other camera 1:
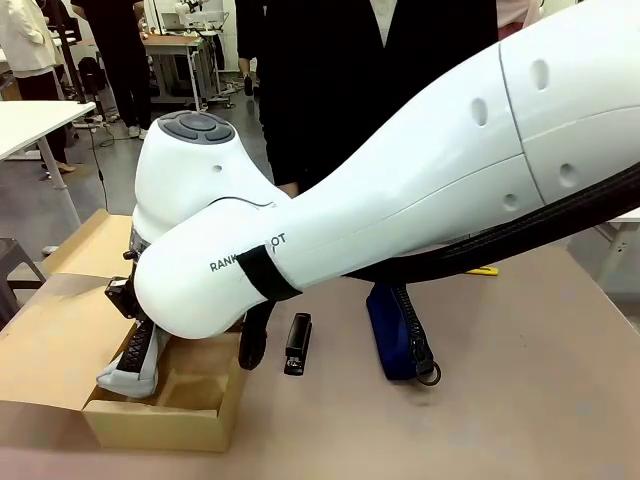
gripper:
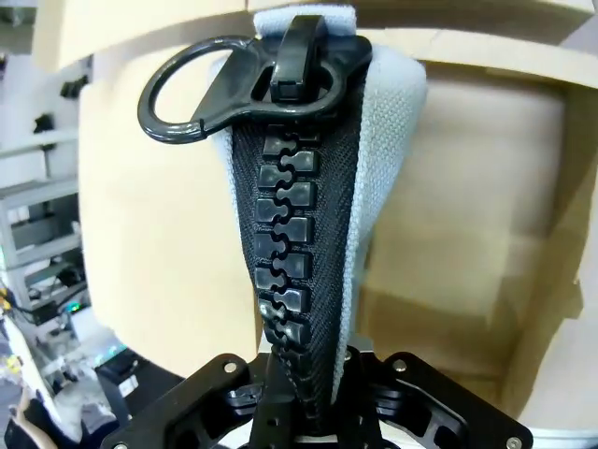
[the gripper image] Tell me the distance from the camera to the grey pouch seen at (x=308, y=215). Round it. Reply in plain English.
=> The range from the camera to the grey pouch seen at (x=308, y=215) is 3 inches.
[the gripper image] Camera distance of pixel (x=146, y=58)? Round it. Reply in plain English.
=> Pixel (x=146, y=58) appears at a camera distance of 8 inches.
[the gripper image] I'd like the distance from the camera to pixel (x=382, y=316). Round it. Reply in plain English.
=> Measured from the camera, pixel (x=382, y=316) is 11 inches away.
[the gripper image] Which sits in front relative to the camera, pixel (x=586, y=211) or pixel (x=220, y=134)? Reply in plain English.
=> For pixel (x=586, y=211) versus pixel (x=220, y=134), closer to the camera is pixel (x=220, y=134).
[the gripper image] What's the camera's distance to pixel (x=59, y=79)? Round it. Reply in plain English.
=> Looking through the camera, pixel (x=59, y=79) is about 72 inches away.
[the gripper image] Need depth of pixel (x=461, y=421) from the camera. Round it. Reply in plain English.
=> The image puts pixel (x=461, y=421) at a depth of 3 inches.
